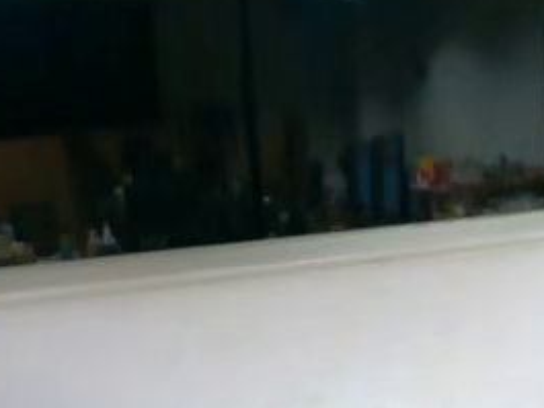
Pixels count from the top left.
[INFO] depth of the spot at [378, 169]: 703 millimeters
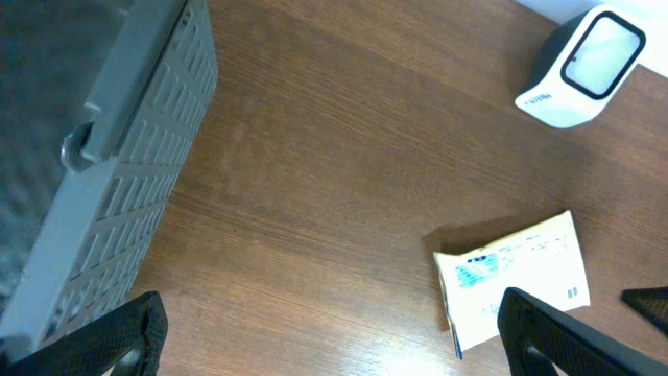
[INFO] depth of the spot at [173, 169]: 339 millimeters
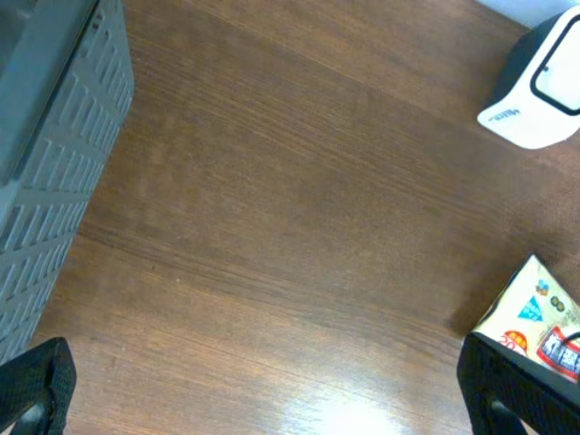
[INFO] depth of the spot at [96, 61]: 218 millimeters
